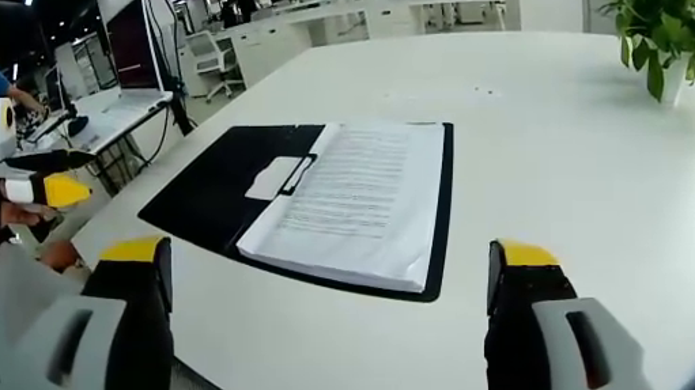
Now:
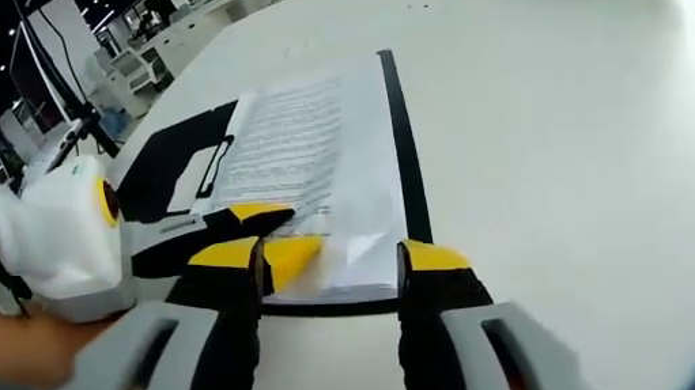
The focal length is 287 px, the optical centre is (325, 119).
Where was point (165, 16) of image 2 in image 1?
[246, 12]
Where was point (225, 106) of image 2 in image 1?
[309, 127]
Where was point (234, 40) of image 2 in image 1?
[318, 64]
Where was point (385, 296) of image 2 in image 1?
[405, 289]
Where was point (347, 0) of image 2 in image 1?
[427, 62]
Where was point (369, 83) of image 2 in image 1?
[430, 146]
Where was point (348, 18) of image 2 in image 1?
[425, 81]
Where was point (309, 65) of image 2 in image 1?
[385, 115]
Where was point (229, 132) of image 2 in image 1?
[313, 151]
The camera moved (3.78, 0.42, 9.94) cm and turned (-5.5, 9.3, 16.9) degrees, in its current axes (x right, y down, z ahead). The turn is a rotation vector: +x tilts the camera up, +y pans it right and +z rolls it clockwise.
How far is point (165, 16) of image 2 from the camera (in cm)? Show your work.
Match in image 1: (246, 12)
Lens distortion: too large to triangulate
Depth: about 399.7 cm
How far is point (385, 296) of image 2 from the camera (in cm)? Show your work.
Match in image 1: (405, 289)
Lens distortion: too large to triangulate
Depth: about 14.4 cm
